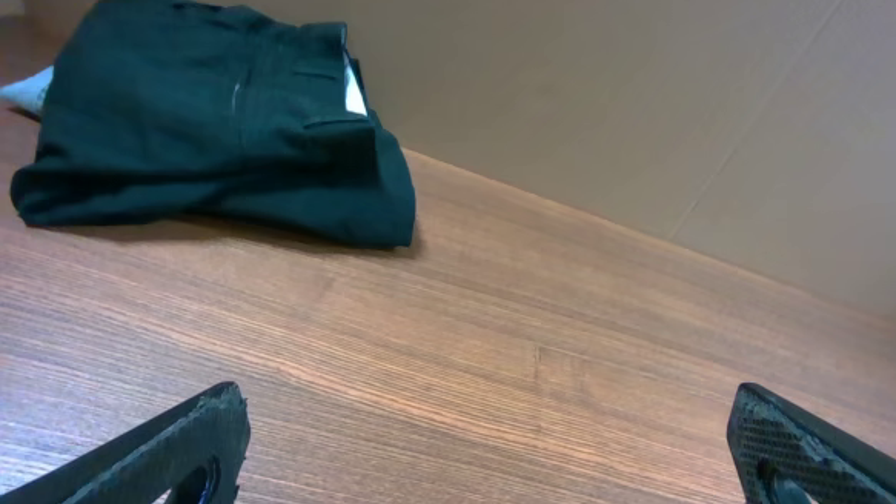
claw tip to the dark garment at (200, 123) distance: 34.8 cm
